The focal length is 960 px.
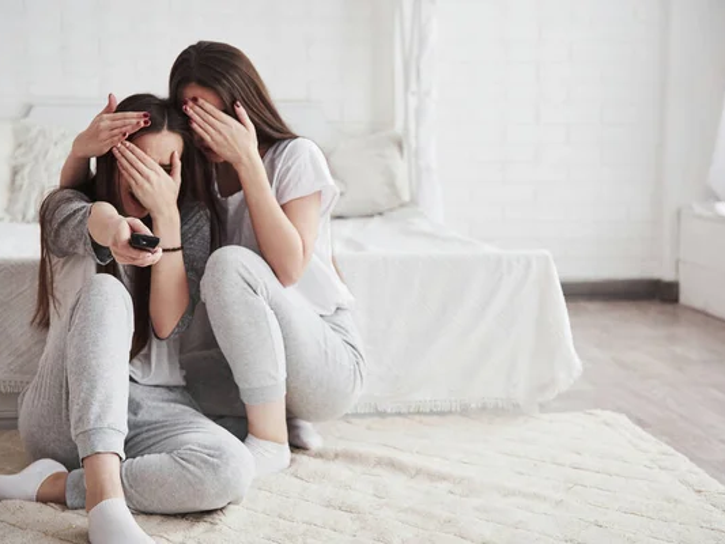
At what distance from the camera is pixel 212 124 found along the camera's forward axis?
1793mm

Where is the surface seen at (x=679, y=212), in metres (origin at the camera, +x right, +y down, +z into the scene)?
(1.45, -0.27, 4.41)

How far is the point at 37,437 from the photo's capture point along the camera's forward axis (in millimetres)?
1766

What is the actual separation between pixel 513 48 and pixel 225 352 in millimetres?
3011

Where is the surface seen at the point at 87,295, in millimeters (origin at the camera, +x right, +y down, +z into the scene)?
(-466, 40, 1630)

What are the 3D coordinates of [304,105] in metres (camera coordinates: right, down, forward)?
(-0.26, -0.74, 4.30)

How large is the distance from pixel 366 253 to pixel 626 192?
247cm

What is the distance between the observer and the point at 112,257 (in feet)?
6.05

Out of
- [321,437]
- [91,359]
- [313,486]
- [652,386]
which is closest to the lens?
[91,359]

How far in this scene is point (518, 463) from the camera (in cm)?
206

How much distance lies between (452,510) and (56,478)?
72 cm

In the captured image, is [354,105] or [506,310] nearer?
[506,310]

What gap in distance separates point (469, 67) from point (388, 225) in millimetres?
1266

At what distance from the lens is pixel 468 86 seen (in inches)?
174

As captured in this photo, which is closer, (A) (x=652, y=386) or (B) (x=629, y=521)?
(B) (x=629, y=521)

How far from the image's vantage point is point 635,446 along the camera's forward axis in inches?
86.3

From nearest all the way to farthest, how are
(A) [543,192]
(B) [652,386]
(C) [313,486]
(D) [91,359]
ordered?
1. (D) [91,359]
2. (C) [313,486]
3. (B) [652,386]
4. (A) [543,192]

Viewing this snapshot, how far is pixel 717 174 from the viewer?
4200 millimetres

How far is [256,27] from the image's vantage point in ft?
14.1

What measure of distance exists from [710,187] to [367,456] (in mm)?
2826

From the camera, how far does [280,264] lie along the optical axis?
186 cm

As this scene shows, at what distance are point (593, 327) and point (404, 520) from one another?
2.23 m
